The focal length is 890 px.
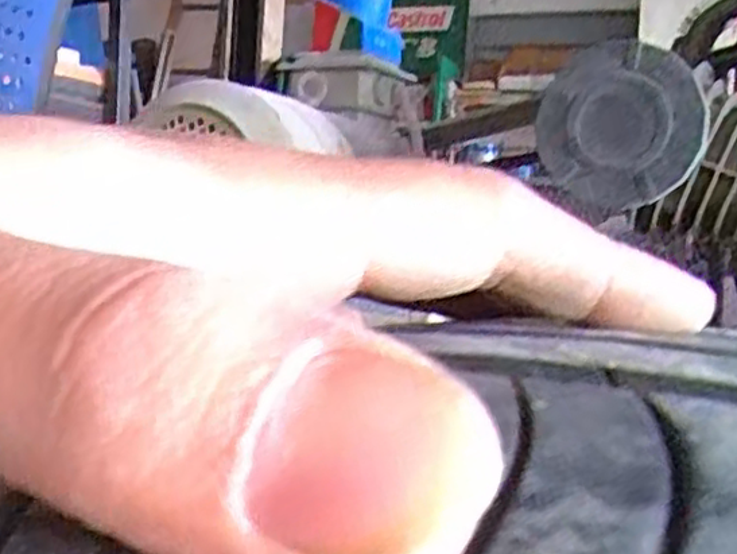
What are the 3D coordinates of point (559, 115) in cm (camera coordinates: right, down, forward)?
(14.9, -12.6, 69.0)

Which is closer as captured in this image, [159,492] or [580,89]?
[159,492]

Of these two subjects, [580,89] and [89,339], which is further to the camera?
[580,89]

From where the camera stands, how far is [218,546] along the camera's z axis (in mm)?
66

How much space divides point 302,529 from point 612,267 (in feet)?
0.318

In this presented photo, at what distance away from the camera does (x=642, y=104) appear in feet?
2.201

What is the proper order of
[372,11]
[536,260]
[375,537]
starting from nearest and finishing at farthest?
[375,537]
[536,260]
[372,11]

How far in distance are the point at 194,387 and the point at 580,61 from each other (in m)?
0.676

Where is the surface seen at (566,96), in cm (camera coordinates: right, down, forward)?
(15.3, -13.9, 68.5)

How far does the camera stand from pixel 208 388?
0.067 m

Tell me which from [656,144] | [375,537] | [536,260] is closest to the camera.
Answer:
[375,537]

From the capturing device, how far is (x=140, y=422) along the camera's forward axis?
0.214ft

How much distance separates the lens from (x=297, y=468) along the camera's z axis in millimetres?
66

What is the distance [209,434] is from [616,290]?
0.324 ft

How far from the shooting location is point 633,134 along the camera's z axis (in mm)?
677

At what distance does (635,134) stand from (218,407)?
2.151 ft

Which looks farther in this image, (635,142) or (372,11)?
(372,11)

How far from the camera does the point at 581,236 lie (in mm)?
147

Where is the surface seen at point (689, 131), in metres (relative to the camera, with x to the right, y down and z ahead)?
(0.235, -0.107, 0.653)

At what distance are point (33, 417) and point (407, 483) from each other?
0.029 m

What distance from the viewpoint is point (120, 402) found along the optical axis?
0.065 meters

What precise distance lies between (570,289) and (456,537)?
0.287ft

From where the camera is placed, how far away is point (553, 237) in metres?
0.144
